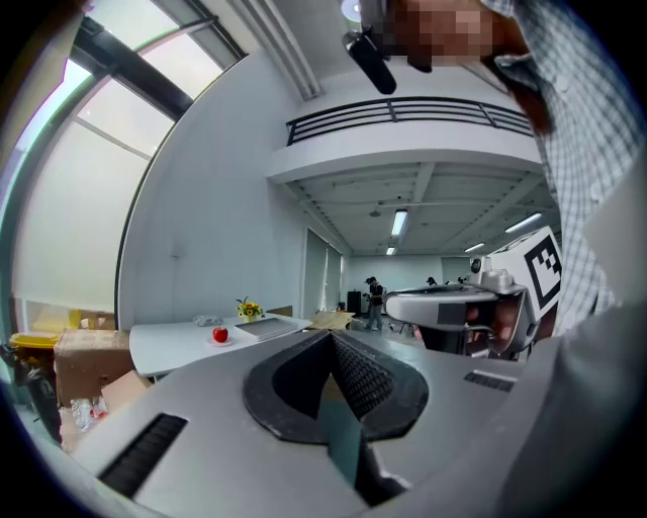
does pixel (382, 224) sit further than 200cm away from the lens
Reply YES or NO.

YES

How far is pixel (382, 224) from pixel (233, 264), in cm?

~327cm

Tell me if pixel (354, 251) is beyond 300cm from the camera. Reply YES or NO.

YES

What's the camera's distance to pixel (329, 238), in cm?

~425cm

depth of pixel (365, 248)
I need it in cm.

~569cm

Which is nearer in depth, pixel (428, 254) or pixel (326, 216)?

pixel (326, 216)

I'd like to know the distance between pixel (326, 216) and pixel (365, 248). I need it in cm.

~284cm

